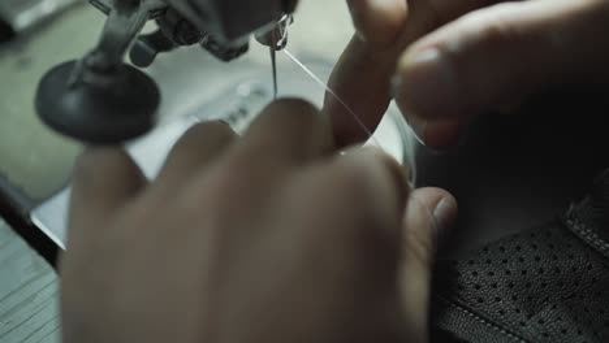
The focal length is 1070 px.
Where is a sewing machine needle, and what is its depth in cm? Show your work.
Location: (275, 72)
Endpoints: (272, 47), (276, 99)
Span in pixels = √((276 − 272)² + (99 − 47)²) = 52 px
Physical span ≈ 1.9 cm
Distance = focal length × physical span ÷ span in pixels = 1070 × 1.9 ÷ 52 = 39.1 cm
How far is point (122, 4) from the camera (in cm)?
32.6
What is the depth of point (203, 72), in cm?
48.9
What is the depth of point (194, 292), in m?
0.299
